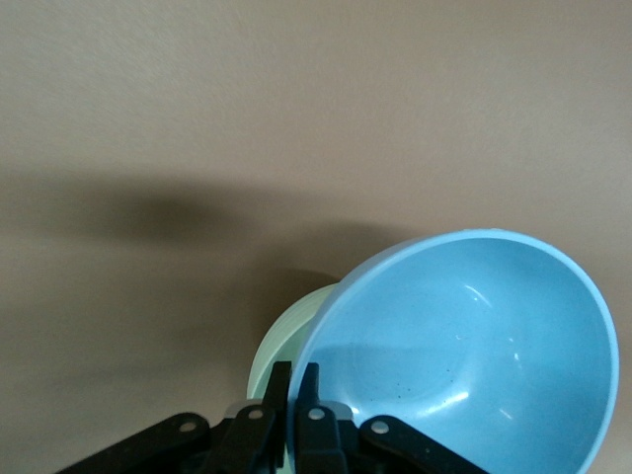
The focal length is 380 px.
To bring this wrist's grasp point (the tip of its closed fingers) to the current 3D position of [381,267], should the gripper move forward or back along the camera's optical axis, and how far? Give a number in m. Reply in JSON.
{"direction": "back", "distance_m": 0.031}

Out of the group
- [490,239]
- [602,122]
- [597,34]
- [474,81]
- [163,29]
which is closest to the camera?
[490,239]

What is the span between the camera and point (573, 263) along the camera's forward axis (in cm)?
14.0

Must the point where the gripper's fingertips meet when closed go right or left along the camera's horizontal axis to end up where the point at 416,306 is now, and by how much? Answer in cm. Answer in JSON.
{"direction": "right", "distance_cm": 5.4}

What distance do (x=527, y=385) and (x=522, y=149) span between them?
18.2 centimetres

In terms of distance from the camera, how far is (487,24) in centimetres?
23.9

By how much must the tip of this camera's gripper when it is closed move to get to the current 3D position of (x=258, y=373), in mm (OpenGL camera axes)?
(-20, -4, -27)

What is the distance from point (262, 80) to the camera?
19.9cm

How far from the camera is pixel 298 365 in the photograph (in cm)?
13.2

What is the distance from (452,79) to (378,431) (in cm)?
21.7

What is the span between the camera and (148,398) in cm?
22.8

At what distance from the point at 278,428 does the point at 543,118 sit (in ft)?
0.923

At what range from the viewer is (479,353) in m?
0.177

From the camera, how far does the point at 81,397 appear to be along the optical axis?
0.698 ft

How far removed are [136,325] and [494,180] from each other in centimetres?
25.6

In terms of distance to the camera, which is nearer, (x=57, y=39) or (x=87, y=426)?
(x=57, y=39)

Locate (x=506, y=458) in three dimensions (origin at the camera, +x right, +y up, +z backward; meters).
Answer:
(0.081, -0.095, -0.165)

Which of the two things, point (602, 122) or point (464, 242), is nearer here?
point (464, 242)

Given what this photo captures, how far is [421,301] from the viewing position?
17.3cm

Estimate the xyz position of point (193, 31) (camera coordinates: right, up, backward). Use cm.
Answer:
(-6.0, 10.0, -18.1)

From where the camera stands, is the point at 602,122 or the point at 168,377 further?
the point at 602,122

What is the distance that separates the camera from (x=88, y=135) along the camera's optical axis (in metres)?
0.177

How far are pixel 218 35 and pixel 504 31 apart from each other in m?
0.182

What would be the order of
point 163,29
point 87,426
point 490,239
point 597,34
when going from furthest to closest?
1. point 597,34
2. point 87,426
3. point 163,29
4. point 490,239

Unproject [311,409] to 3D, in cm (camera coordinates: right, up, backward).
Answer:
(-0.2, -5.3, -12.0)

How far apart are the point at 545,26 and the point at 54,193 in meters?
0.313

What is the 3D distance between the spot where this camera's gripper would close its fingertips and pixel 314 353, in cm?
1.7
